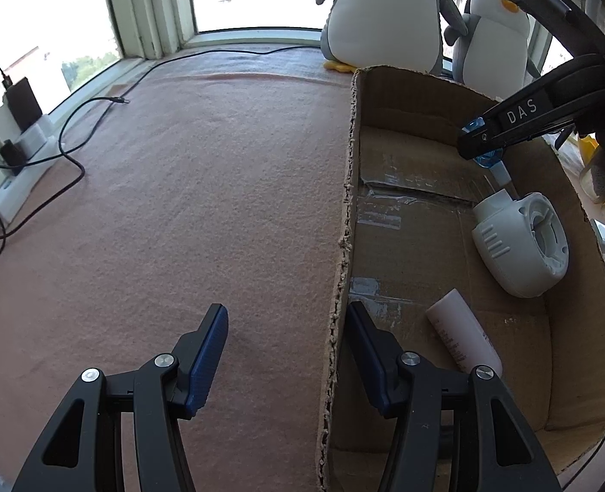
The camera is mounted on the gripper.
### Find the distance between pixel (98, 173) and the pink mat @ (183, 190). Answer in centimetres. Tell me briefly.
That's roughly 10.9 cm.

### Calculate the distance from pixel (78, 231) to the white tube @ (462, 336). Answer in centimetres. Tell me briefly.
Just about 26.1 cm.

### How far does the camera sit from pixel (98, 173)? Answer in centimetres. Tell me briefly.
18.7 cm or so.

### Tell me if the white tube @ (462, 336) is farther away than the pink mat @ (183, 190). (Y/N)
N

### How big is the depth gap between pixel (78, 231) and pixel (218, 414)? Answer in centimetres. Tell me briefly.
Pixel (78, 231) is farther by 5.0 cm.

